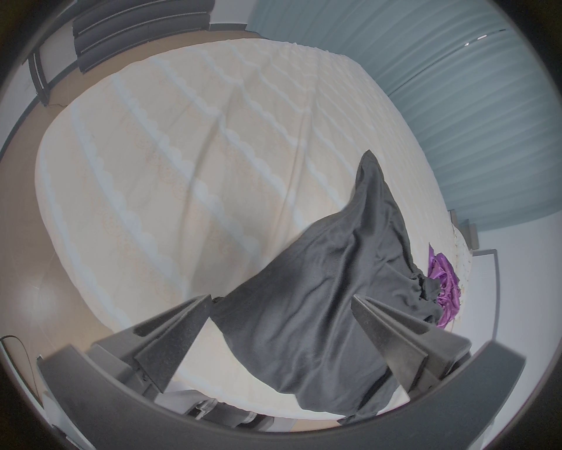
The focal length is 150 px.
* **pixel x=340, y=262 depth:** 20 cm
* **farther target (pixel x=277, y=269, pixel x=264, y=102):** pixel x=264, y=102
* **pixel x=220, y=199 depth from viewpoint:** 15 cm
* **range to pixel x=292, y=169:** 19 cm
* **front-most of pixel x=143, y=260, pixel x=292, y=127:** pixel x=143, y=260
